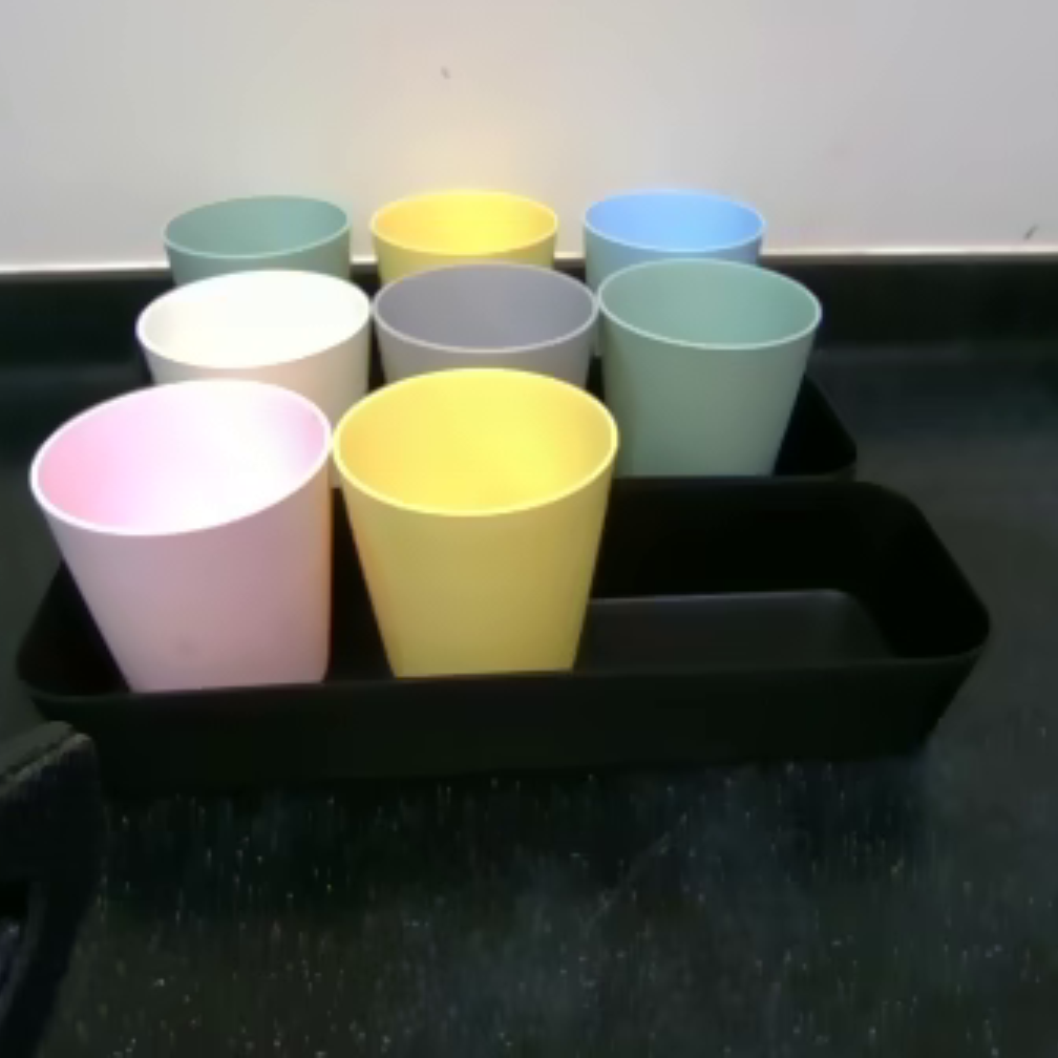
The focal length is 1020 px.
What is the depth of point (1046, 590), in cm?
36.2
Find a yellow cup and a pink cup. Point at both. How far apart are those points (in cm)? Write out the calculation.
Yellow cup: pixel (473, 448), depth: about 31.0 cm
Pink cup: pixel (181, 477), depth: about 29.5 cm
Difference across the image: about 8.4 cm
Depth difference = 31.0 - 29.5 = 1.5 cm
Total distance = sqrt(difference across the image^2 + depth difference^2) = sqrt(8.4^2 + 1.5^2) = 8.5 cm
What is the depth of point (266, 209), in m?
0.434
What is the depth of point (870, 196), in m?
0.482
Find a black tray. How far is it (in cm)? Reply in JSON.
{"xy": [788, 618], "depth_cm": 34.2}
